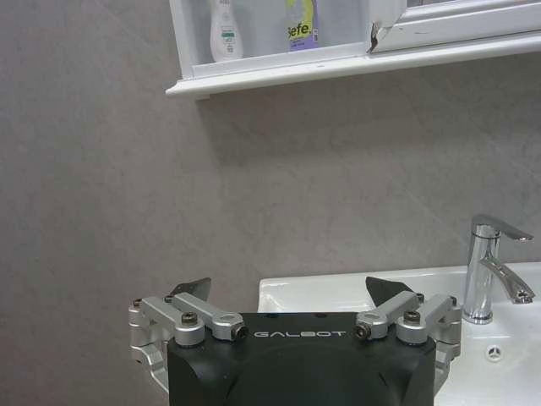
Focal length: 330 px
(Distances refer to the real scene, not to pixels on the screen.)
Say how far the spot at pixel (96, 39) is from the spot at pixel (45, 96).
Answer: 6.1 inches.
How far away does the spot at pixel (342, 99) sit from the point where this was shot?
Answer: 22.6 inches.
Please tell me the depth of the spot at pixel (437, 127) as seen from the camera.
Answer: 22.5 inches.
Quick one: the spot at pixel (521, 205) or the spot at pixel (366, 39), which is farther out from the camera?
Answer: The spot at pixel (521, 205).
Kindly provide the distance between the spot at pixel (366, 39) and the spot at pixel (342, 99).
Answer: 4.7 inches.
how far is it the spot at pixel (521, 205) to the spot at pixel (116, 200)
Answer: 30.5 inches.
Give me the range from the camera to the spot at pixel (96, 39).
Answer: 23.3 inches.
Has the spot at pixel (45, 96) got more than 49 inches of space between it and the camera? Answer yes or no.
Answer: No.
